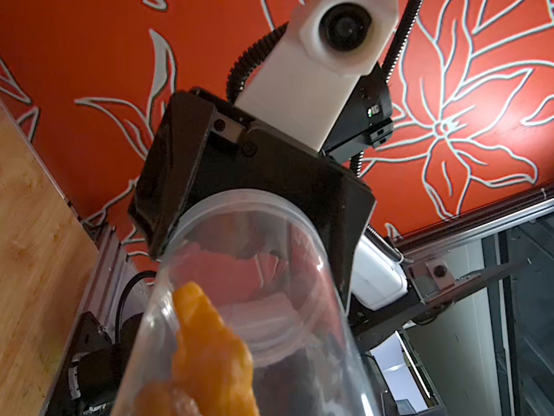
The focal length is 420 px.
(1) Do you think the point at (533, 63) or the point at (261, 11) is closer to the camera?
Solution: In the depth comparison of the point at (533, 63) and the point at (261, 11), the closer one is the point at (261, 11).
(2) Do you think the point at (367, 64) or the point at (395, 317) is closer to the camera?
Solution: In the depth comparison of the point at (367, 64) and the point at (395, 317), the closer one is the point at (367, 64).
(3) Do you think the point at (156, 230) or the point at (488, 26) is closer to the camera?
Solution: In the depth comparison of the point at (156, 230) and the point at (488, 26), the closer one is the point at (156, 230).
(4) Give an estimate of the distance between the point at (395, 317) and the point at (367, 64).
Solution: The vector from the point at (395, 317) to the point at (367, 64) has a length of 392 mm.
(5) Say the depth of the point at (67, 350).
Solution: The z-distance from the camera to the point at (67, 350) is 520 mm.
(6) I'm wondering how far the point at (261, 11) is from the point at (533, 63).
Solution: From the point at (533, 63) to the point at (261, 11) it is 458 mm.
